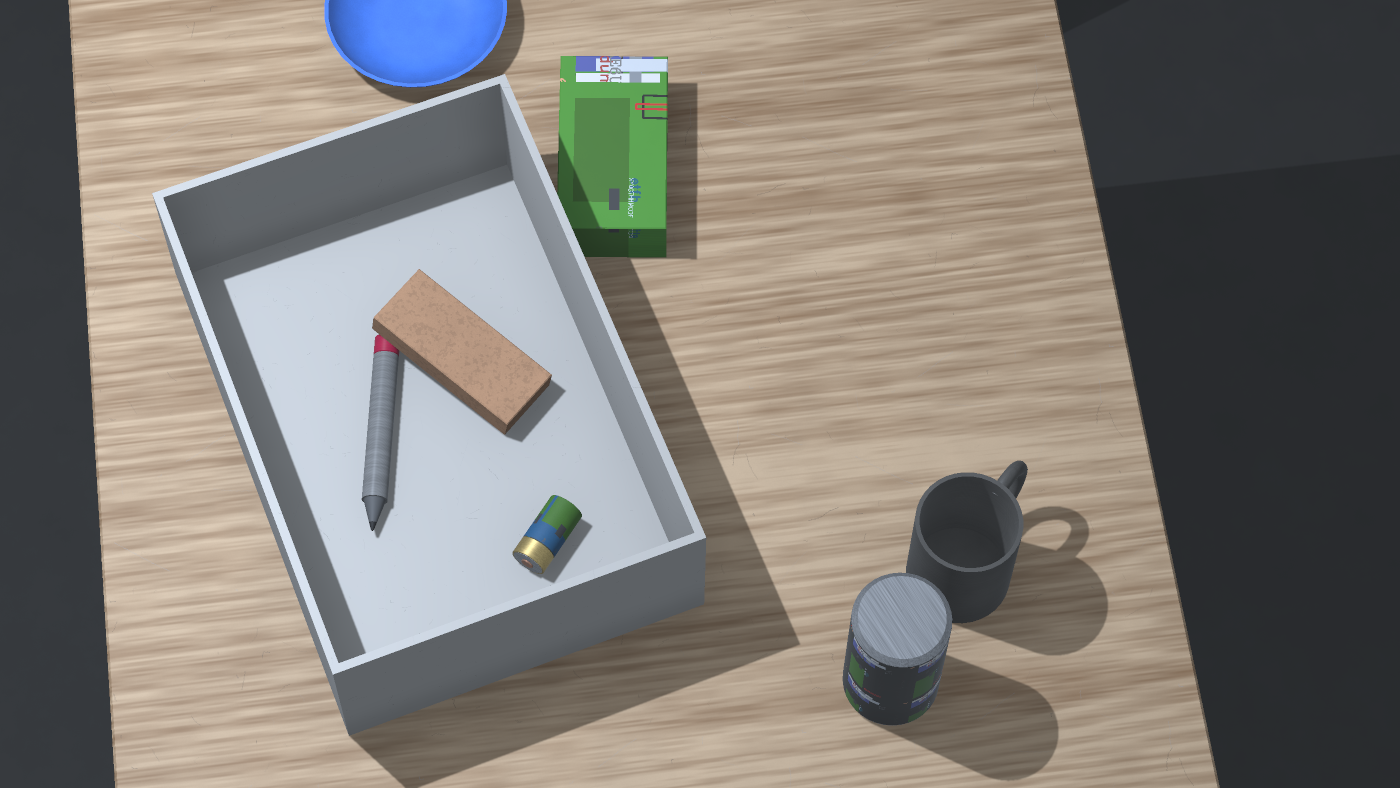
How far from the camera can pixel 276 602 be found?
227.2 centimetres

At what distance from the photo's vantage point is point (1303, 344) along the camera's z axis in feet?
10.291

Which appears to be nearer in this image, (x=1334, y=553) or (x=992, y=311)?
(x=992, y=311)

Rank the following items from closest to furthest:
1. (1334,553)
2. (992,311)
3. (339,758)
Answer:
(339,758) → (992,311) → (1334,553)

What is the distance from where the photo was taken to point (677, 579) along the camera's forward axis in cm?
221.3

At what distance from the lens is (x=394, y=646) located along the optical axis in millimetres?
2132

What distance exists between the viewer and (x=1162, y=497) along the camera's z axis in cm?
306.8

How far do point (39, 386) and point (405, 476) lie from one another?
899 millimetres

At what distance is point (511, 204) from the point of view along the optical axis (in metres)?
2.403

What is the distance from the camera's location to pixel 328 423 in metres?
2.327

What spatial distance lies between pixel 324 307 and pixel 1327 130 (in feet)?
4.132

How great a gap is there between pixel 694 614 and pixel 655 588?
6.9 centimetres

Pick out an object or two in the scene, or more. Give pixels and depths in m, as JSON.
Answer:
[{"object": "mug", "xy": [969, 539], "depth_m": 2.293}, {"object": "marker", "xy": [380, 428], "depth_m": 2.306}]

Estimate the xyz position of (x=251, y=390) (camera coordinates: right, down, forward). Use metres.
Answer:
(-0.319, -0.002, 2.337)

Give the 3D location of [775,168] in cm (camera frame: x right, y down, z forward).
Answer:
(5.6, -16.6, 242.2)

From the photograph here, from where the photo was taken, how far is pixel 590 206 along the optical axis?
235.5 cm

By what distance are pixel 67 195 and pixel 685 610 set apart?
1.152 meters

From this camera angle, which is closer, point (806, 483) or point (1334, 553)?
point (806, 483)
